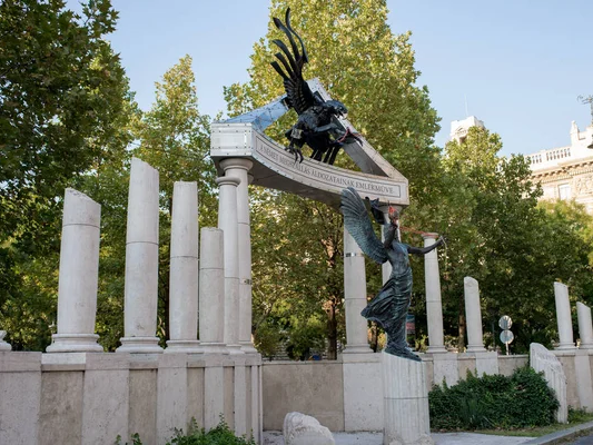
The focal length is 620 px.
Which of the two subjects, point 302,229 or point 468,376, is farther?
point 302,229

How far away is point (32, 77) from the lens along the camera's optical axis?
46.0 ft

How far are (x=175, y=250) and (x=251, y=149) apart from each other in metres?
3.79

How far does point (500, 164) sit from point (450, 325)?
10597mm

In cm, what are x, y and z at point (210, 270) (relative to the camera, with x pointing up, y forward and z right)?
(-89, 1139, -158)

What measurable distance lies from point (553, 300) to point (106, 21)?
92.1ft

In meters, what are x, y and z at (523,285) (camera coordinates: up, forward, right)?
(-3.38, 33.01, 12.19)

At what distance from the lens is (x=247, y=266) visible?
13.9 m

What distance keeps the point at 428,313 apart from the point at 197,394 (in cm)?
1100

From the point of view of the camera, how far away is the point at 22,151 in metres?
13.7

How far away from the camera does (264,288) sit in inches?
1091

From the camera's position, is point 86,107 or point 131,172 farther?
point 86,107

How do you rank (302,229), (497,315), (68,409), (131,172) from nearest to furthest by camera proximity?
(68,409) → (131,172) → (302,229) → (497,315)

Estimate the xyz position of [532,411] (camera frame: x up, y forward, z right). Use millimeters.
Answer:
(-4819, 15703, 6028)

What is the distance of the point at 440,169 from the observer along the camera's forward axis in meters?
26.6

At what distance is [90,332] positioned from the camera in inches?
334

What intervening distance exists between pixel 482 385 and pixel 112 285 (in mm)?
13103

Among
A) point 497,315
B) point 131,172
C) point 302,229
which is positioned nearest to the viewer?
point 131,172

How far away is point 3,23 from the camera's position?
14.2m

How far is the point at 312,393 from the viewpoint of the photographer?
16.4 meters

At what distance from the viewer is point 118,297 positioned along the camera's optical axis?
23629mm

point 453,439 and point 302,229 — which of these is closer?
point 453,439

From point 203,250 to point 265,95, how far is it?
1732 centimetres
